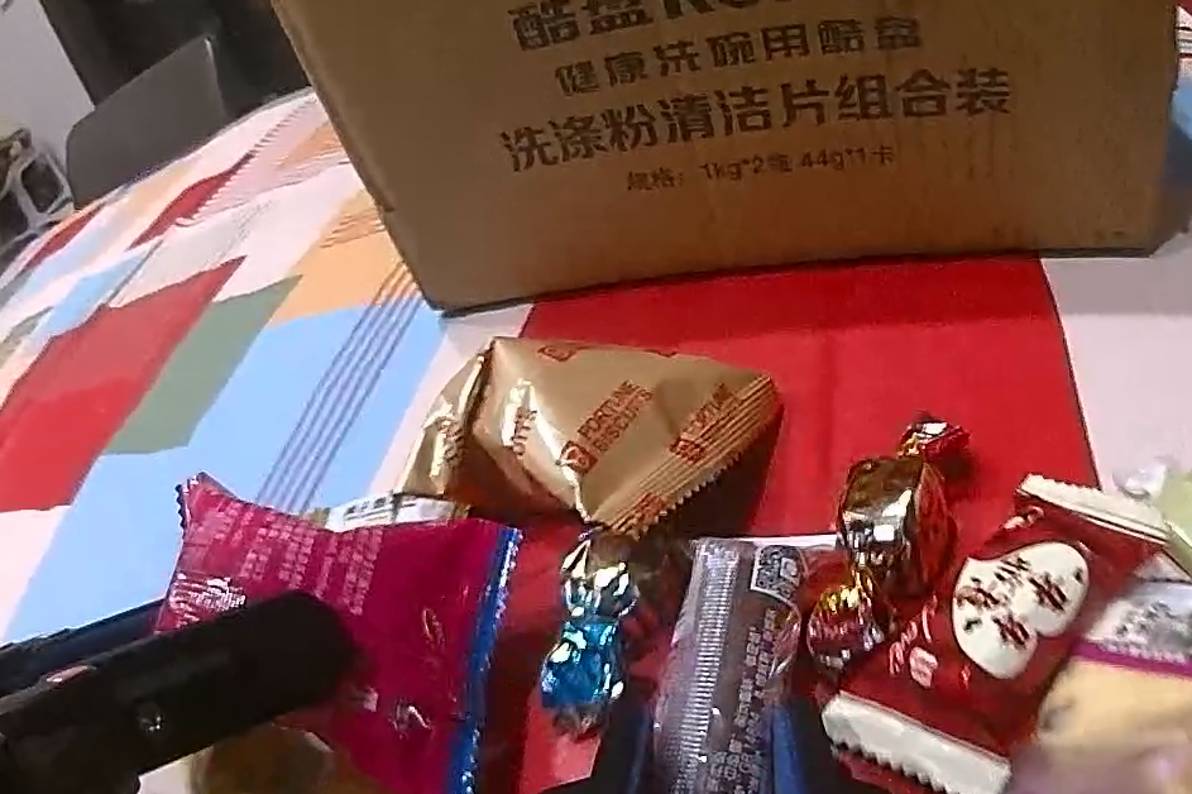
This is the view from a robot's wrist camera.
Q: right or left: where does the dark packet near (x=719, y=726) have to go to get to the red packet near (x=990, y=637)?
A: Right
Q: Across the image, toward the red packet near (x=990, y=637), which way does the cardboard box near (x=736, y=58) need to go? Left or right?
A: Right
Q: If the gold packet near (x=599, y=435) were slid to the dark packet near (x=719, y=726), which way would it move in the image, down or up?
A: Down
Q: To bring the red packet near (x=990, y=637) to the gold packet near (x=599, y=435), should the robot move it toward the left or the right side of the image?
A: Left
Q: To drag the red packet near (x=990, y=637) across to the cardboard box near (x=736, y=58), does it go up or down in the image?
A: Up
